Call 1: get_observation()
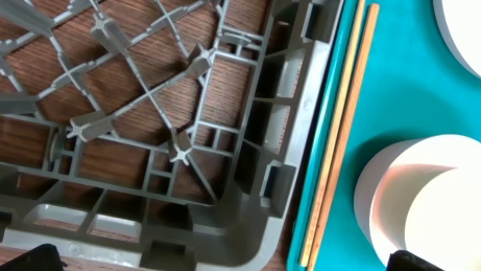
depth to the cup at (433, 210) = 21.4 centimetres.
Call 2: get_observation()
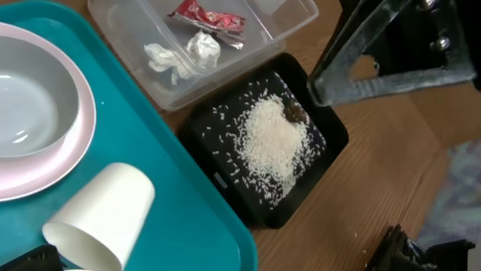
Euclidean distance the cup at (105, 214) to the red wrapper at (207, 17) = 34.2 centimetres.
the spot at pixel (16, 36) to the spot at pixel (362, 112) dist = 62.3 centimetres.
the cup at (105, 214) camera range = 26.9 centimetres.
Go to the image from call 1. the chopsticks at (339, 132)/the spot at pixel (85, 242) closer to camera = The spot at pixel (85, 242).
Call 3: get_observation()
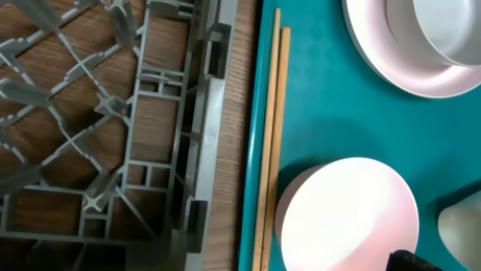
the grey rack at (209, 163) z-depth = 18.0 centimetres.
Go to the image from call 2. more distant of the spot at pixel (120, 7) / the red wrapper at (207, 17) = The red wrapper at (207, 17).
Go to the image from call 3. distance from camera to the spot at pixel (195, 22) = 25.2 centimetres.
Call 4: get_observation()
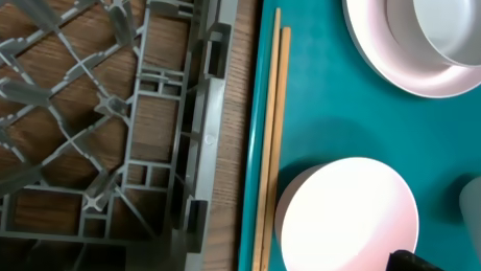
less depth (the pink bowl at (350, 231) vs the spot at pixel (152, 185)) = The spot at pixel (152, 185).
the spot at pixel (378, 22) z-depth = 30.7 centimetres.
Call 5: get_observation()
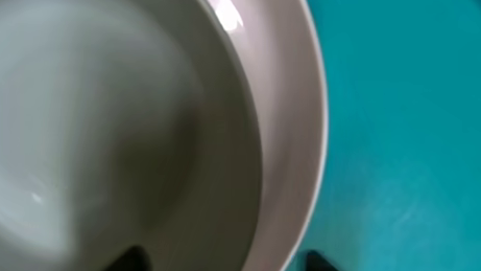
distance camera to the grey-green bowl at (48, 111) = 11.4 centimetres.
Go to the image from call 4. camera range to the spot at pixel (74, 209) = 25.2 centimetres.
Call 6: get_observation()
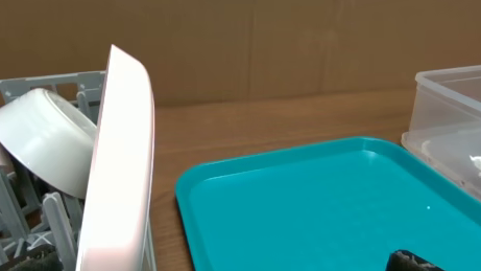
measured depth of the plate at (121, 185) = 11.3 centimetres.
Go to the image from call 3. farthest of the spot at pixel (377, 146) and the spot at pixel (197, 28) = The spot at pixel (377, 146).
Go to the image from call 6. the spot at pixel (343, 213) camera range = 36.2 centimetres.
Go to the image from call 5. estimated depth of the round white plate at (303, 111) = 10.4 centimetres.
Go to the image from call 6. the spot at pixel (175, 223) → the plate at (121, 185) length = 24.8 centimetres.
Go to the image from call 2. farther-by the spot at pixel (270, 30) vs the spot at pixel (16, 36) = 28.1 centimetres.
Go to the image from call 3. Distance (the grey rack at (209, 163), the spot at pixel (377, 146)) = 20.2 centimetres.
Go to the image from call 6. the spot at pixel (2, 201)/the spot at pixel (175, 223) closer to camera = The spot at pixel (2, 201).
